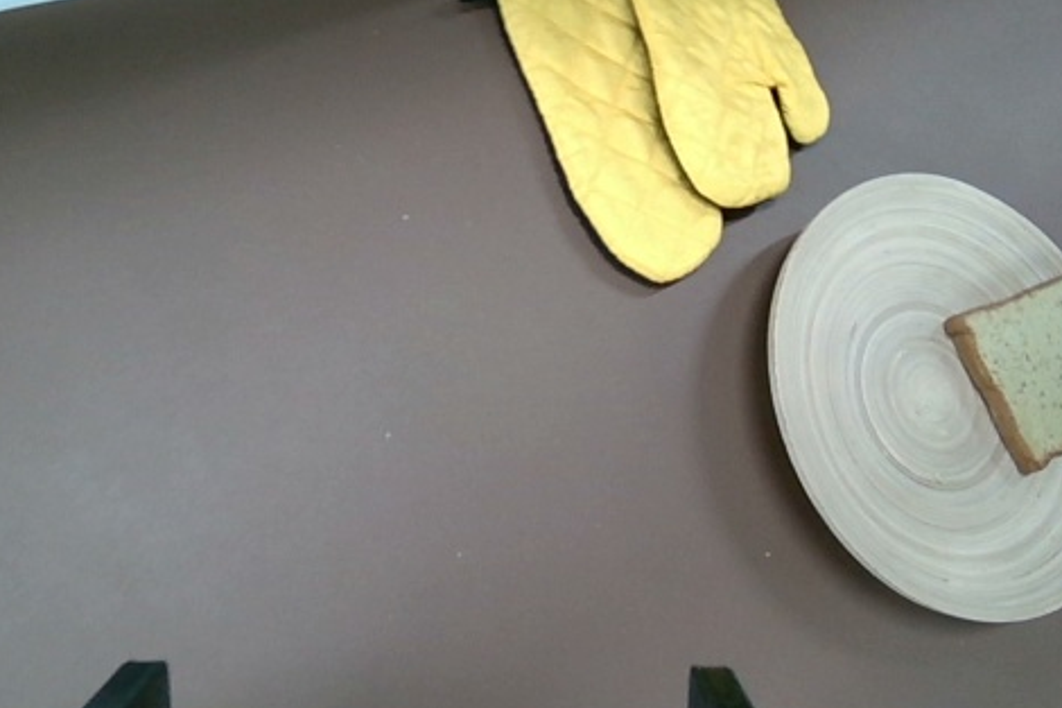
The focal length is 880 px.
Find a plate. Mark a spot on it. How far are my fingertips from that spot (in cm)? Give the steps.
Where the fingertips would meet: at (433, 684), depth ≈ 16.4 cm
Plate: at (911, 478), depth ≈ 56.7 cm
Ahead = object depth - fingertip depth = 56.7 - 16.4 = 40.3 cm
Right of the fingertips ≈ 28.6 cm
Down from the fingertips ≈ 1.9 cm
Straight-line distance = √(ahead² + right² + down²) = √(40.3² + 28.6² + 1.9²) = 49.5 cm
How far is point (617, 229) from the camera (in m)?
0.551
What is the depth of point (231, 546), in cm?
44.0
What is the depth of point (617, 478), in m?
0.519
